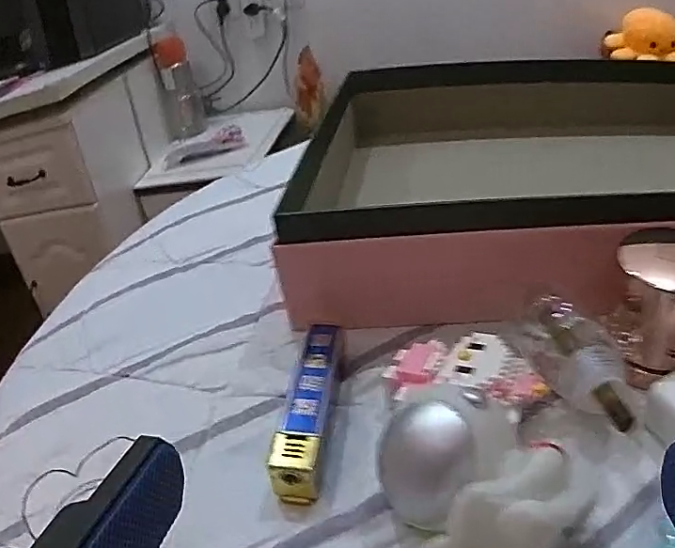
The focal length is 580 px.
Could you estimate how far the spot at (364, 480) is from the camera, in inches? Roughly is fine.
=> It's 8 inches away.
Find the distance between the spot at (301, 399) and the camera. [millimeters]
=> Around 212 millimeters.
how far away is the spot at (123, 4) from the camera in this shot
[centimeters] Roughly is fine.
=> Around 123 centimeters.
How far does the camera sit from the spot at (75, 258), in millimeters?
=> Depth: 1192 millimeters.
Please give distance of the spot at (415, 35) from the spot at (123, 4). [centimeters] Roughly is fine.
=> They're about 73 centimeters apart.
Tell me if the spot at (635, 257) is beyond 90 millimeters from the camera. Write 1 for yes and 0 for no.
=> 1
